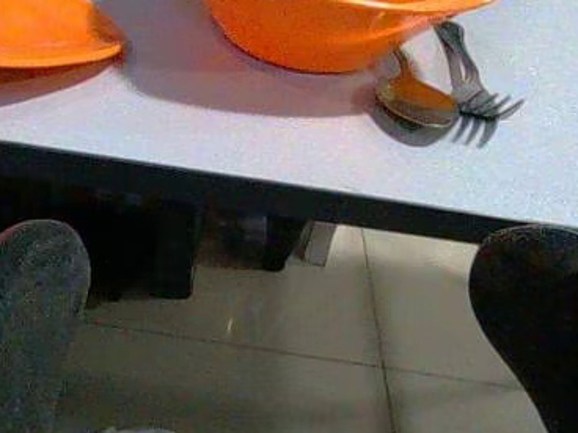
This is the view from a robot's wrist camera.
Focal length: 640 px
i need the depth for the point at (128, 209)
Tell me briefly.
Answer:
100.8 cm, roughly.
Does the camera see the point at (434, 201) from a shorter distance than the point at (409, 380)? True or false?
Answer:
True
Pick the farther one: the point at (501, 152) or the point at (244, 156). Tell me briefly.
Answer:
Farther: the point at (501, 152)
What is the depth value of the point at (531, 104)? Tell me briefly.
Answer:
33.8 cm or so.
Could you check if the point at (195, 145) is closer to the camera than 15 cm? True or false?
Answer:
False
